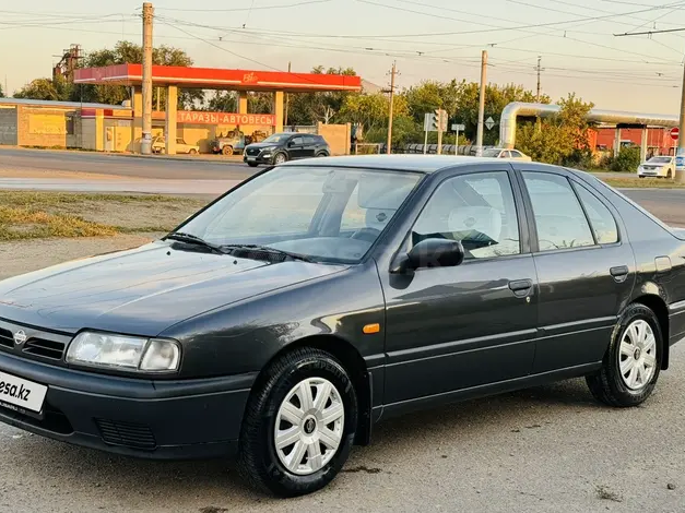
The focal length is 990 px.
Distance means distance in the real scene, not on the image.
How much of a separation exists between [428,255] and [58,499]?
6.49 feet

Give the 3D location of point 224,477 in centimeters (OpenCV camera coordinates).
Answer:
(-54, 101, 455)

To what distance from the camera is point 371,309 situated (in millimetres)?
4546

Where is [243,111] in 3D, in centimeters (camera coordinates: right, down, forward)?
(-700, -1019, 6991)

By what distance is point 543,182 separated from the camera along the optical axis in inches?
226

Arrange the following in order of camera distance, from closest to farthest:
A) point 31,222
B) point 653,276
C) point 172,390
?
point 172,390 < point 653,276 < point 31,222

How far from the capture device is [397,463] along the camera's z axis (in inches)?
192

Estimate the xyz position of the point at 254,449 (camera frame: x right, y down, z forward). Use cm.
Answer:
(-37, 80, 415)

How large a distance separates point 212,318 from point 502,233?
196 cm

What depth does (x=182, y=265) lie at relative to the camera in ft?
15.6

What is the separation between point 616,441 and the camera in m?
5.39

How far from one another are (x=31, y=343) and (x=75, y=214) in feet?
41.3

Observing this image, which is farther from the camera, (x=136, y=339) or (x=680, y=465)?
(x=680, y=465)

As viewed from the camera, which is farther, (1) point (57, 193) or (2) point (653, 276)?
(1) point (57, 193)

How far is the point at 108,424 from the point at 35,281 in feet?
3.47

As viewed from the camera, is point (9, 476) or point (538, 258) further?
point (538, 258)

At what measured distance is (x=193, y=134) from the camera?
66.0 meters

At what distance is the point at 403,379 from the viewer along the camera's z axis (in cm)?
473

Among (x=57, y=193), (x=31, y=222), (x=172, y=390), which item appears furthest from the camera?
(x=57, y=193)

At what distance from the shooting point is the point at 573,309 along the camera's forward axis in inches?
220

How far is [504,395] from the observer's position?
6323 millimetres

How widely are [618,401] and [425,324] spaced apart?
1.86 metres

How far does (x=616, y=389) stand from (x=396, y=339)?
1944 millimetres
